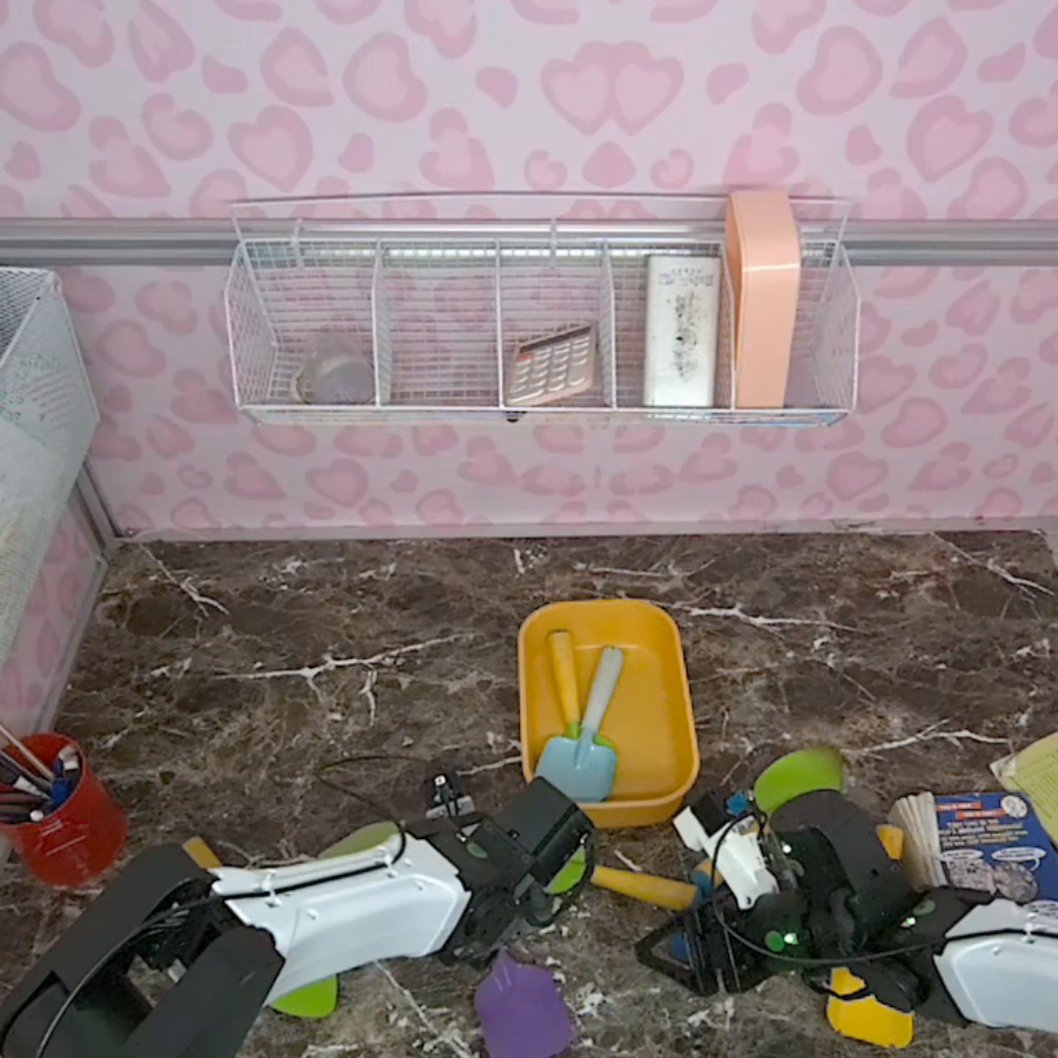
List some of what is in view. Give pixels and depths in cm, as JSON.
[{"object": "white box on shelf", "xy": [683, 290], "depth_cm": 93.6}, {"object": "pink box on shelf", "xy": [764, 257], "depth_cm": 82.7}, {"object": "small calculator on shelf", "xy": [555, 368], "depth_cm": 96.0}, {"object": "red pen cup", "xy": [66, 823], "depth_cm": 88.3}]
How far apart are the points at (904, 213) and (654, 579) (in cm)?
45.7
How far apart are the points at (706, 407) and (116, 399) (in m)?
0.65
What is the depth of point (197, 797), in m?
1.01
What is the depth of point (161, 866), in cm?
49.8
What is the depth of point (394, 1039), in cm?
86.2
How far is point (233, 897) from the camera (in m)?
0.50
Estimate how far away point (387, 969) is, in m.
0.90
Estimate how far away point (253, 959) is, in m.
0.47
